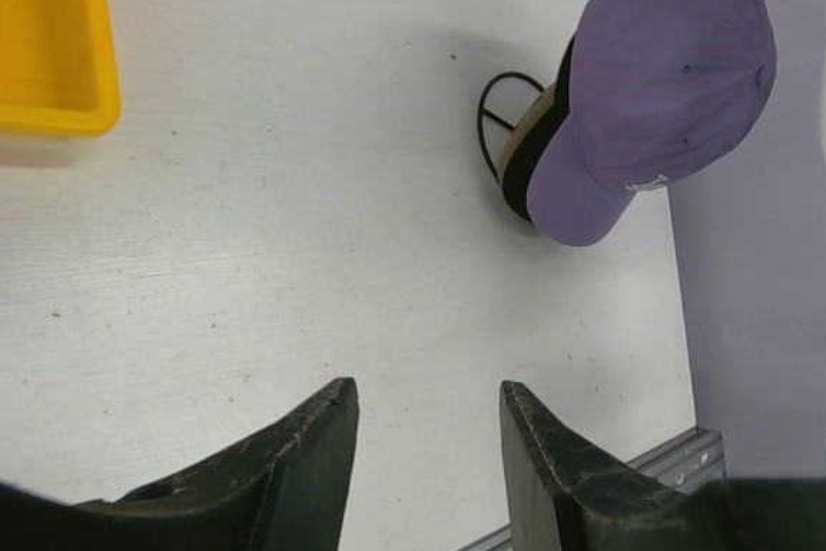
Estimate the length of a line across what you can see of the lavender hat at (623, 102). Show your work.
True span ≈ 15.8 cm
Opposite edges: (557, 83), (743, 137)
Span in the image = √((743 − 557)² + (137 − 83)²) = 194 px
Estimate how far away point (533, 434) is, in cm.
10.3
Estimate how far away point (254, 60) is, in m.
0.43
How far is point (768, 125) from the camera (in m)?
0.75
